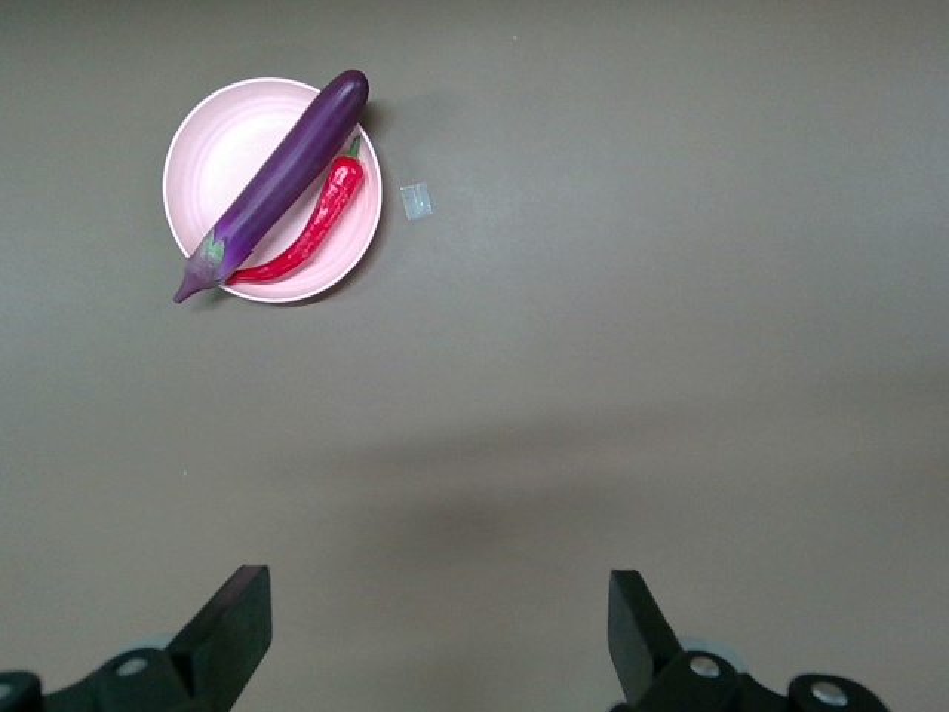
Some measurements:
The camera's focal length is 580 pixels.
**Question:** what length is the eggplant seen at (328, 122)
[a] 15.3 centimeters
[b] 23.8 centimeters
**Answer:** b

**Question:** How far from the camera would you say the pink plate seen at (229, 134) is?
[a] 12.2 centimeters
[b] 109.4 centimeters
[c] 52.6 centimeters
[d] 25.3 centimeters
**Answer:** c

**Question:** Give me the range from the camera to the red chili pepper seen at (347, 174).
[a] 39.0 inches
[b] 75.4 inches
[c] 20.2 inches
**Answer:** c

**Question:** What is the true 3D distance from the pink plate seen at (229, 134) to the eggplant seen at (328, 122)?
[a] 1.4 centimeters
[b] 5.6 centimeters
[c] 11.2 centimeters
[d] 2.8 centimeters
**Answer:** c

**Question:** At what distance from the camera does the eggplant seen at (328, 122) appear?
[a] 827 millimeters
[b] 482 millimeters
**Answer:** b

